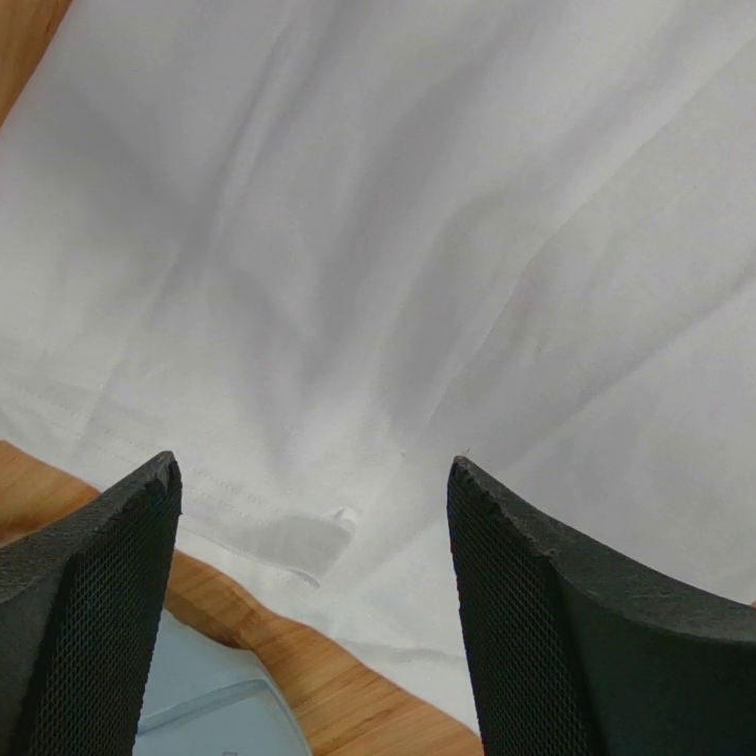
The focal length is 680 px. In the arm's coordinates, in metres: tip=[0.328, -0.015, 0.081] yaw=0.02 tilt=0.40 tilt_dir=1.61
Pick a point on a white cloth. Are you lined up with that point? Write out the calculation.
White cloth: pixel (554, 237)
Spot straight below the gripper: (316, 338)
Gap right in the image: about 0.069 m
Gap up in the image: about 0.033 m
Image right, in the arm's axes = (cos(yaw), sin(yaw)) = (cos(0.02), sin(0.02)) = (1.000, 0.020)
Image up, in the arm's axes = (-sin(yaw), cos(yaw)) = (-0.020, 1.000)
Move = gap right * image right + gap up * image up = 0.069 * (1.000, 0.020) + 0.033 * (-0.020, 1.000) = (0.068, 0.034) m
Target = tip + move = (0.328, -0.015) + (0.068, 0.034) = (0.396, 0.019) m
Length of the move = sqrt(0.068^2 + 0.034^2) = 0.076 m
Lined up (within 0.02 m)? 0.076 >= 0.02, so no
